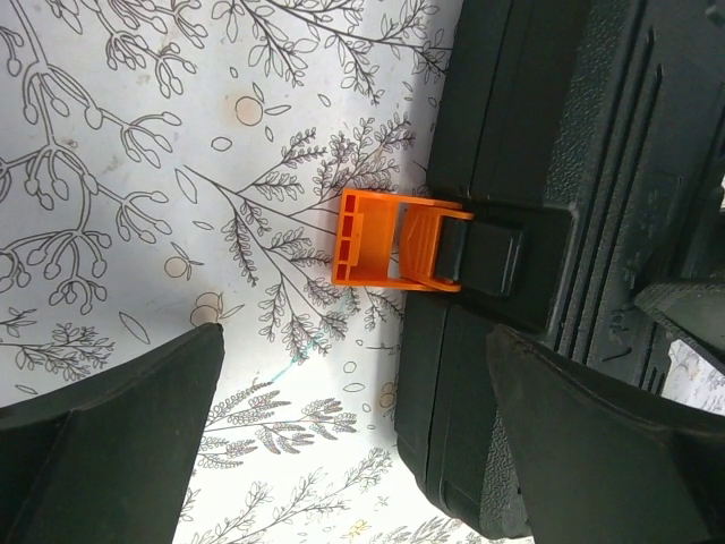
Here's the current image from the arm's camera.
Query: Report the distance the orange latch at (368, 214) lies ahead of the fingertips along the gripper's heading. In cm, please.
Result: 4.4 cm.
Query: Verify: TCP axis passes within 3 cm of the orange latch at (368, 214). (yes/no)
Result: Yes.
